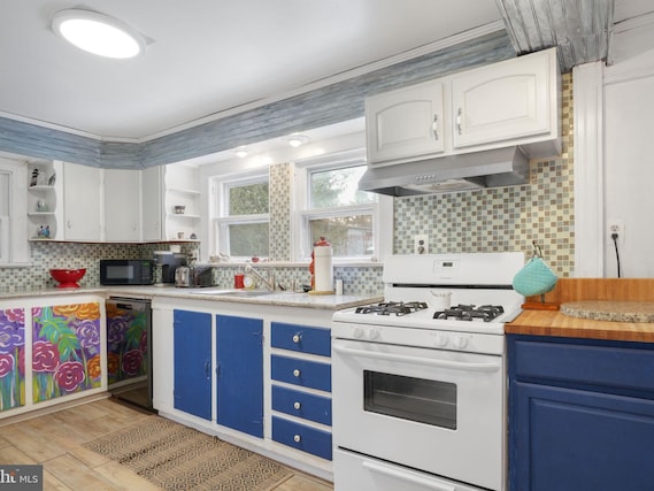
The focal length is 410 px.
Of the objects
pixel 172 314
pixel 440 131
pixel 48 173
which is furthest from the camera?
pixel 48 173

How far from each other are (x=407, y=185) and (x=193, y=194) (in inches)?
100

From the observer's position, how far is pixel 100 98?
3068 mm

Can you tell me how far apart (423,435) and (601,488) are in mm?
623

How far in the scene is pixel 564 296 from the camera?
1.92 meters

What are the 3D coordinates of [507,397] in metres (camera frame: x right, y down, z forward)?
(0.70, 0.59, 1.56)

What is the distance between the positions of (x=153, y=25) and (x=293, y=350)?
1875 millimetres

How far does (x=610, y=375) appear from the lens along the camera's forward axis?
4.51ft

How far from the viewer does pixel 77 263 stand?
156 inches

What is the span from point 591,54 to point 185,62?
2212 millimetres

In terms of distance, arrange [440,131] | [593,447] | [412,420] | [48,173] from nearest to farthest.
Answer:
[593,447] → [412,420] → [440,131] → [48,173]

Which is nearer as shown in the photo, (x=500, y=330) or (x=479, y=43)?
(x=500, y=330)

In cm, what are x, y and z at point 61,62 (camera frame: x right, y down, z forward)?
(-163, -113, 252)

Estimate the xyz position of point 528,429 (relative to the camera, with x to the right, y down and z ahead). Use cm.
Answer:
(76, 69, 152)

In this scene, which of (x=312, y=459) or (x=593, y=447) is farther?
(x=312, y=459)

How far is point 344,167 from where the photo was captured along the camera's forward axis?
3.05m

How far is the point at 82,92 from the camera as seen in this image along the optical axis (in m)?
2.96

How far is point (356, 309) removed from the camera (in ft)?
6.51

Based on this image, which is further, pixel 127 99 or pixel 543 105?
pixel 127 99

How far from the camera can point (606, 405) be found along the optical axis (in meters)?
1.39

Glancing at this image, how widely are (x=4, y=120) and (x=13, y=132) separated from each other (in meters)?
0.11

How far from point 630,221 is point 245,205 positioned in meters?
2.81

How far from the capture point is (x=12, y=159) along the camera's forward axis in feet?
11.4
